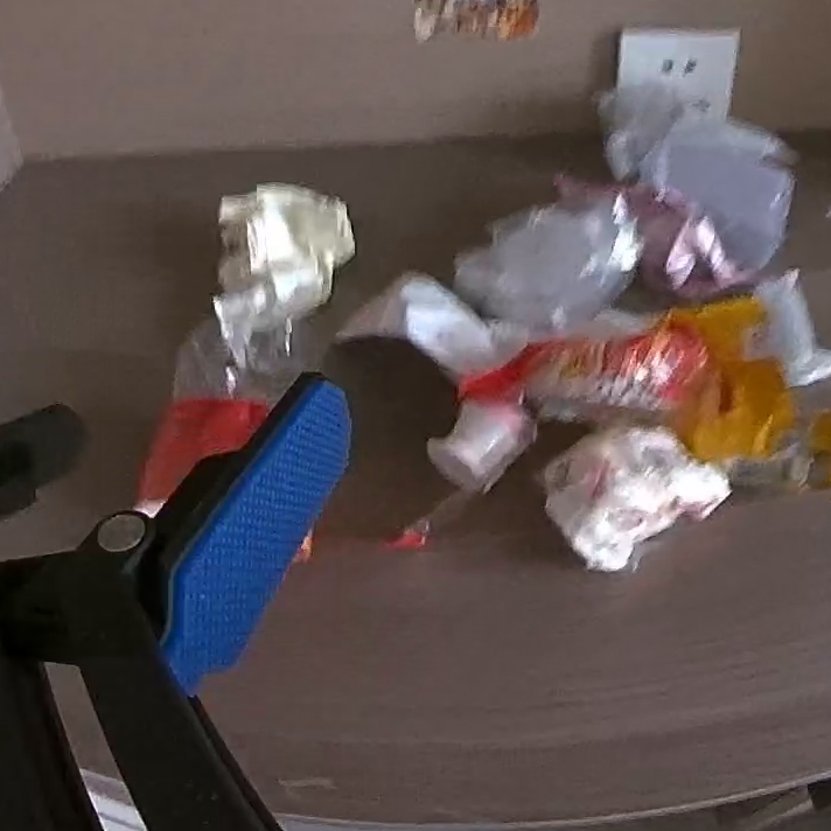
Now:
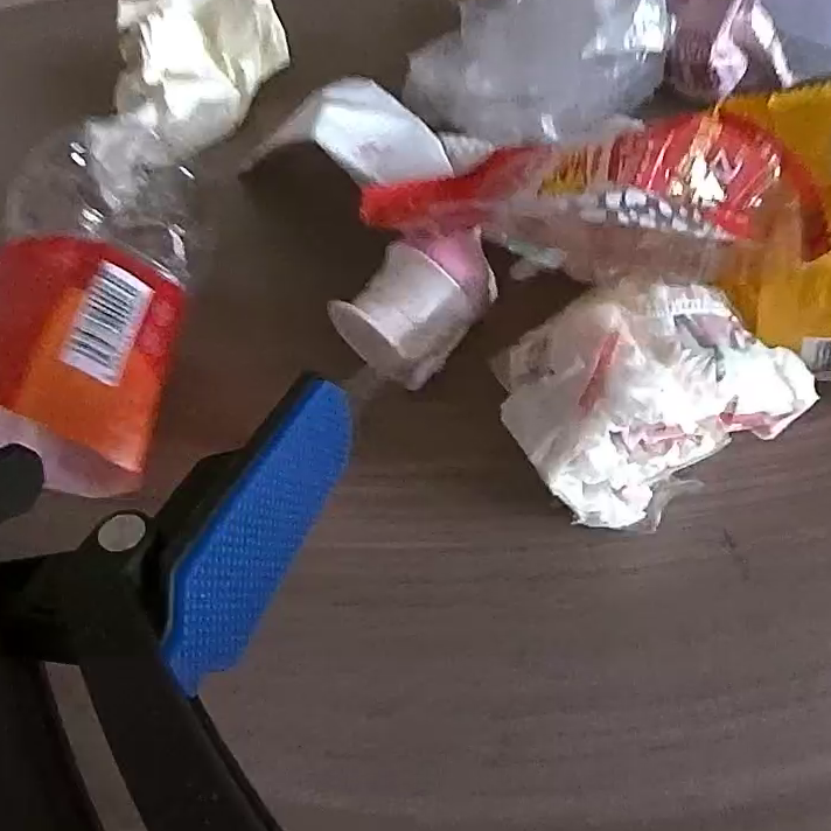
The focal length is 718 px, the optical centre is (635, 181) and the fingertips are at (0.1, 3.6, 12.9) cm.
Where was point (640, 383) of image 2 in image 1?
[623, 487]
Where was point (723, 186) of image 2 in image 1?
[670, 371]
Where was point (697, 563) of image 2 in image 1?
[664, 590]
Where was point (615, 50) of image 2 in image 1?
[602, 269]
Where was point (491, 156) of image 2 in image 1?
[526, 347]
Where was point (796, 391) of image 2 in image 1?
[715, 490]
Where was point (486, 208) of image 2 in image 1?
[526, 383]
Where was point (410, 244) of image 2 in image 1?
[476, 402]
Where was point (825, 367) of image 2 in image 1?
[738, 474]
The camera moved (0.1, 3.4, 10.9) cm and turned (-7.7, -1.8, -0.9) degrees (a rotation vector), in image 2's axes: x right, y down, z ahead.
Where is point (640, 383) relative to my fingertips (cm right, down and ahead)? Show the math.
Same point in image 1: (623, 487)
Lens distortion: too large to triangulate
Depth ≈ 13.3 cm
Right of the camera ≈ 0.1 cm
Down from the camera ≈ 3.9 cm
Offset = (right, down, depth) - fingertips = (0.1, 3.9, 13.3) - (0.1, 3.6, 12.9) = (0.0, 0.3, 0.4) cm
Is that point where the fingertips would close? yes
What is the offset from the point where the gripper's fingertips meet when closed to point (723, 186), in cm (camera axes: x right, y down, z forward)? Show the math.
Same point in image 1: (670, 371)
Lens distortion: too large to triangulate
Depth ≈ 15.6 cm
Right of the camera = (x - centre x) * depth / focal length = (723 - 635) * 15.6 / 718 = 1.9 cm
Down from the camera = (y - centre y) * depth / focal length = (186 - 181) * 15.6 / 718 = 0.1 cm
Offset = (right, down, depth) - fingertips = (1.9, 0.1, 15.6) - (0.1, 3.6, 12.9) = (1.8, -3.5, 2.7) cm
Is that point where the fingertips would close? no
